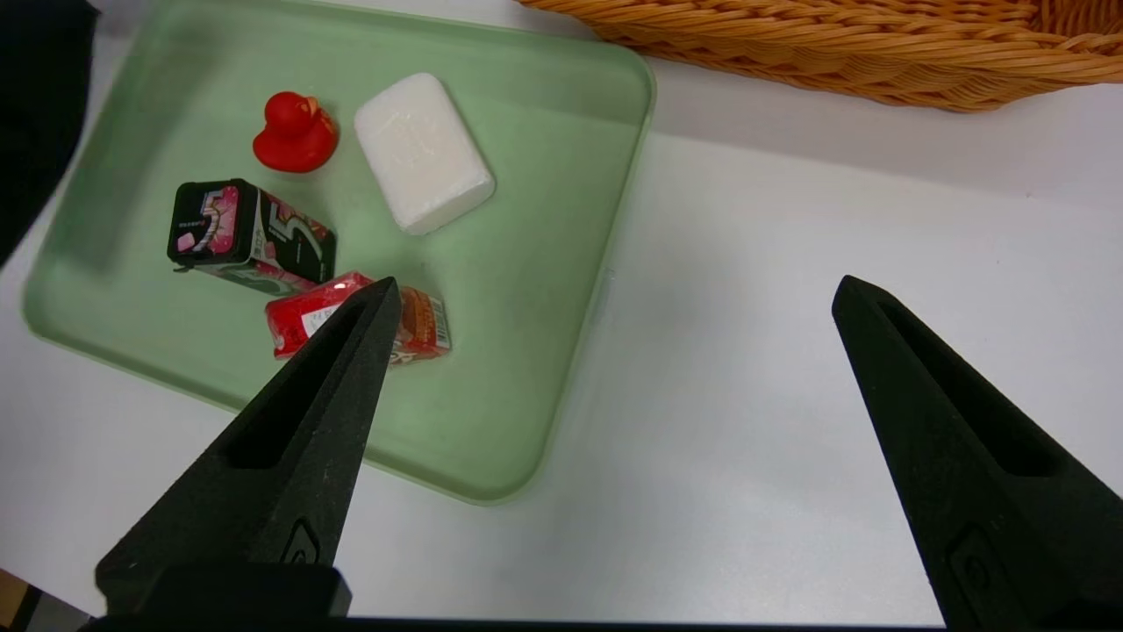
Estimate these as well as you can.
Input: Need depth of the white block at (424,151) from the camera.
Output: 322 mm
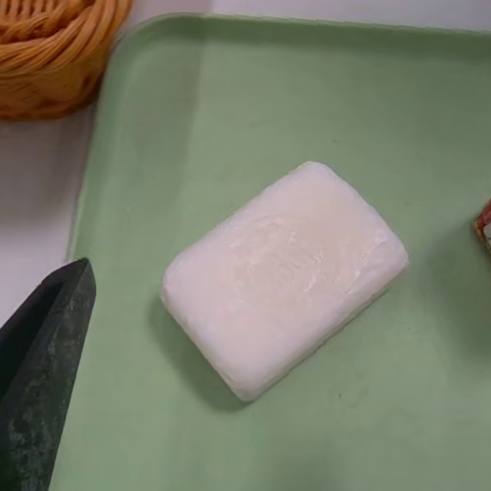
Input: Need depth of the white block at (284,275) from the camera.
Output: 209 mm
